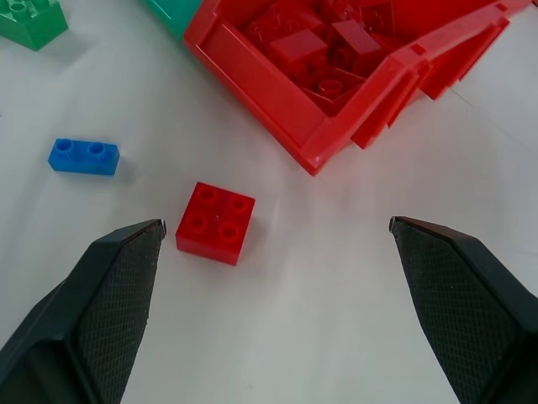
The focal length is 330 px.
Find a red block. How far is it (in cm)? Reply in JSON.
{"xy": [215, 223], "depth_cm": 16.8}
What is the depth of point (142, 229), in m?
0.087
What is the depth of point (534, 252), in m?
0.211
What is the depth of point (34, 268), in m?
0.166
